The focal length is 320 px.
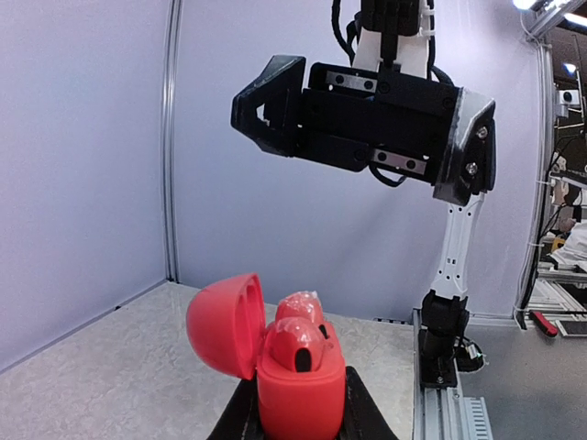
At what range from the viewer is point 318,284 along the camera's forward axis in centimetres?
86.0

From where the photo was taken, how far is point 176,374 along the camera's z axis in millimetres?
516

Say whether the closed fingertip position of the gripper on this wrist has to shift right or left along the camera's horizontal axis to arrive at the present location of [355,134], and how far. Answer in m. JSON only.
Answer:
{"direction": "right", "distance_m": 0.037}

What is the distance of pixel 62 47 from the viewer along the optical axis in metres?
0.508

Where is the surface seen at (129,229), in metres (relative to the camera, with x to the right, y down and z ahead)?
(-0.453, 0.025, 0.813)

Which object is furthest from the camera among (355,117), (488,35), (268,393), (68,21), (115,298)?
(115,298)

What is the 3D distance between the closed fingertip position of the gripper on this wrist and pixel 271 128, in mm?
133

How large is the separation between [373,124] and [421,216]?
2.002ft

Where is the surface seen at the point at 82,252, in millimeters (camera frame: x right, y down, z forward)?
(-505, 76, 655)

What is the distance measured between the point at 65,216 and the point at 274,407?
2.441 ft

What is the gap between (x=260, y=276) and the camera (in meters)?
0.907

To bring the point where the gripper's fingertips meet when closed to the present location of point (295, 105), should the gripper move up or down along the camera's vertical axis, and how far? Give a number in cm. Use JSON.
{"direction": "up", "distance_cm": 12.2}

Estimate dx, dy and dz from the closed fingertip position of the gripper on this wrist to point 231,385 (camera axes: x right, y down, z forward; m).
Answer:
(-0.110, 0.234, 0.409)

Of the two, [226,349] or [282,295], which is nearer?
[226,349]

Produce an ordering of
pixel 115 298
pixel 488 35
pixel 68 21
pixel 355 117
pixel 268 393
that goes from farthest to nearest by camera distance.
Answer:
pixel 115 298 > pixel 488 35 > pixel 68 21 > pixel 355 117 > pixel 268 393

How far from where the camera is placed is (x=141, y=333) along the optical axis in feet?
2.075

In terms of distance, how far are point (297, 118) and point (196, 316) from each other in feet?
0.518

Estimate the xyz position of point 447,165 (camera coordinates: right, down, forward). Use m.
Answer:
(0.077, -0.028, 0.150)

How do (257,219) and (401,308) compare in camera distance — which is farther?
(257,219)

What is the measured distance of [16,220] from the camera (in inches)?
18.79

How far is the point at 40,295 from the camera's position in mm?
539

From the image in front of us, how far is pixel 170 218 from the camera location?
95.4 cm

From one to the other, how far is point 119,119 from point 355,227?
667 mm

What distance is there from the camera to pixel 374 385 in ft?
1.671

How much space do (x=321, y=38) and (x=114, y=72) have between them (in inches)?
20.93

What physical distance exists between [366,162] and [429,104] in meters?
0.054

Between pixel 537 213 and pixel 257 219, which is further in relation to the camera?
pixel 257 219
